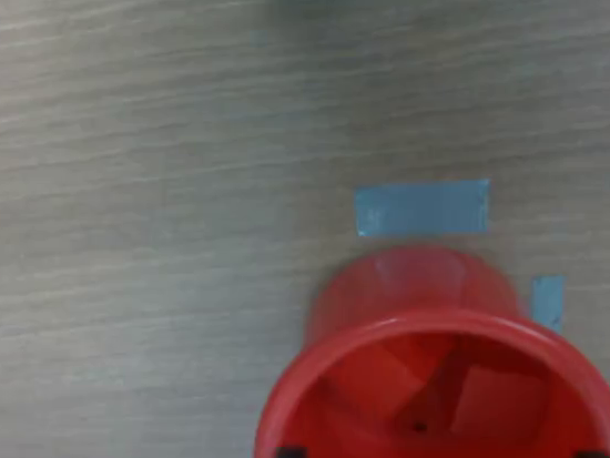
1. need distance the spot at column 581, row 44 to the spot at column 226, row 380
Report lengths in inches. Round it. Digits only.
7
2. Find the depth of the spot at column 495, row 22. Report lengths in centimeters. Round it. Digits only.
21
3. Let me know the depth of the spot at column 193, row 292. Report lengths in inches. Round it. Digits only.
10
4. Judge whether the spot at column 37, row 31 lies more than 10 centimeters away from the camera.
Yes.
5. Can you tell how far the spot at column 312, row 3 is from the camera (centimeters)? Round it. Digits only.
21
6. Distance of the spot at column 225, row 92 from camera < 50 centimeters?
Yes.
